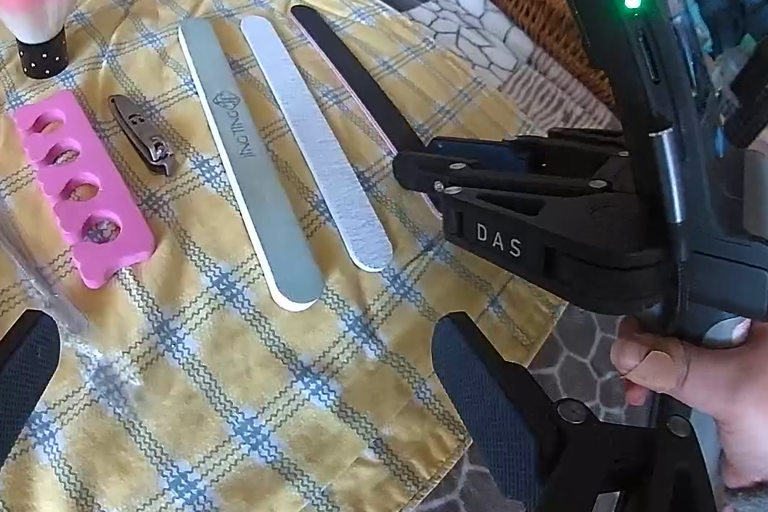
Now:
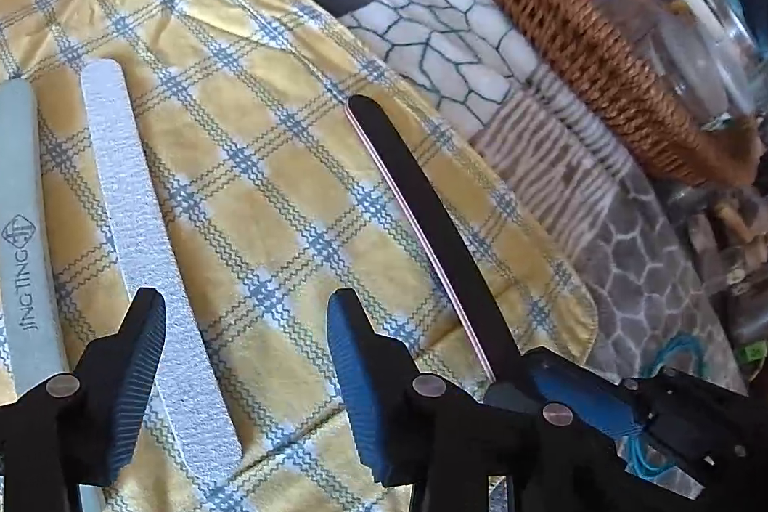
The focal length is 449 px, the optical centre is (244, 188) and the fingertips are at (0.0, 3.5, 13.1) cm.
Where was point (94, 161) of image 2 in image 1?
[262, 73]
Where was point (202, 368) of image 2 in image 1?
[358, 191]
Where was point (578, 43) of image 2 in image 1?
[560, 26]
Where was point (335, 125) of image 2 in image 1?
[413, 69]
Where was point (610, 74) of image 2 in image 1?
[585, 46]
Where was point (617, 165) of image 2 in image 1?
[600, 117]
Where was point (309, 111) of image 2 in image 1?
[396, 61]
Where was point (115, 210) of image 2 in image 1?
[287, 100]
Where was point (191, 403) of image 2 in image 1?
[353, 212]
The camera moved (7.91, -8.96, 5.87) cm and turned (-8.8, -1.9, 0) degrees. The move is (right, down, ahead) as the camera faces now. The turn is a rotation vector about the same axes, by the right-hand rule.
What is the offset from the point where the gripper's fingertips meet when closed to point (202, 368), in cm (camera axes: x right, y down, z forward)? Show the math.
Same point in image 1: (358, 191)
Lens distortion: small
Without the rotation = (358, 191) rotated by (8.8, 1.9, 0) degrees = (375, 121)
Disparity in y = 121 - 368 = -247 px
Pixels from centre = 121 - 188 = -67 px
Depth = (focal length × move down - pixels from centre × move ahead) / disparity = (449 × (-8.96) - (-67) × 5.87) / (-247) = (-4023.04 - (-393.29)) / (-247) = -3629.75 / (-247) = 14.7 cm
Right of the camera ≈ -1.5 cm
Down from the camera ≈ 6.3 cm
Offset = (right, down, depth) - fingertips = (-1.5, 6.3, 14.7) - (0.0, 3.5, 13.1) = (-1.5, 2.8, 1.6) cm
Between the fingers? no
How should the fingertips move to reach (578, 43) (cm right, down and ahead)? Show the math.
Same point in image 1: (560, 26)
Lens distortion: too large to triangulate
Depth ≈ 18.5 cm
Right of the camera ≈ 18.2 cm
Down from the camera ≈ -7.9 cm
Offset = (right, down, depth) - fingertips = (18.2, -7.9, 18.5) - (0.0, 3.5, 13.1) = (18.2, -11.4, 5.4) cm
Between the fingers? no
